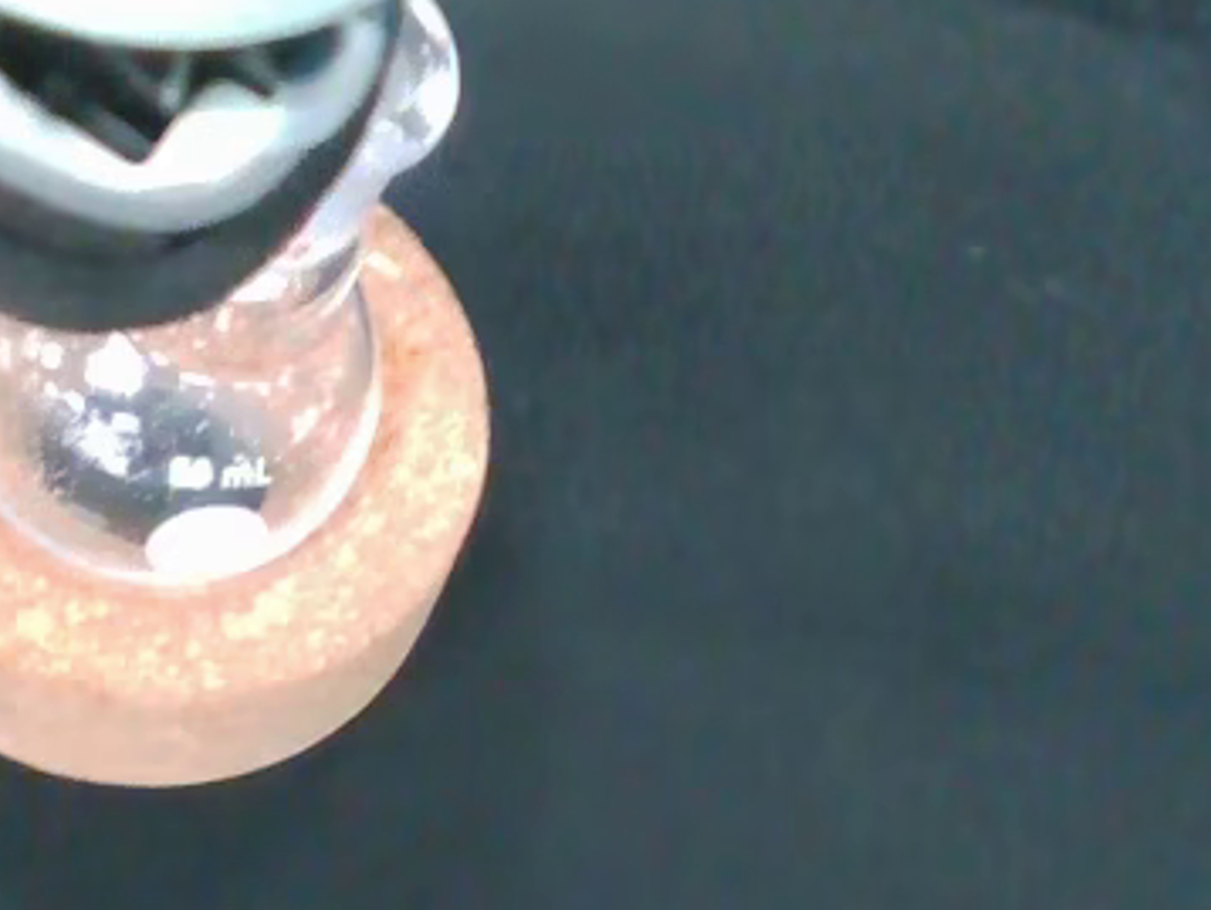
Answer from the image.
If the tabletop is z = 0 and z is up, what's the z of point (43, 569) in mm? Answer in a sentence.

Point (43, 569) is 29 mm above the tabletop.

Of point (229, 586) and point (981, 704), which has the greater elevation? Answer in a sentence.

The one that's higher is point (229, 586).

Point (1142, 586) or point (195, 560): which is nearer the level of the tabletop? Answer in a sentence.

The one that's lower is point (1142, 586).

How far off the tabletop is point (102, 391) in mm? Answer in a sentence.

Measured up from the tabletop, point (102, 391) is at 42 mm.

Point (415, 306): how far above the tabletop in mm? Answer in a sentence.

Measured up from the tabletop, point (415, 306) is at 30 mm.

